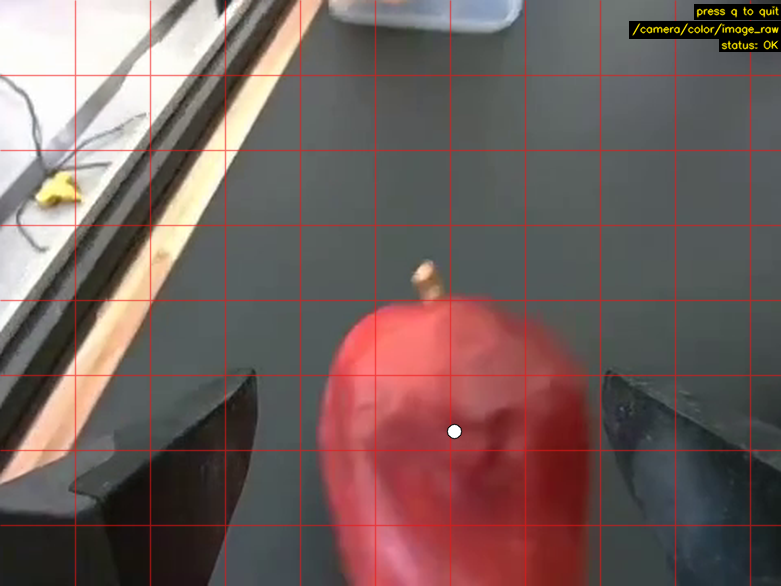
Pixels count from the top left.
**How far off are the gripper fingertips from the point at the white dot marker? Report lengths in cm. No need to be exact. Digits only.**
1

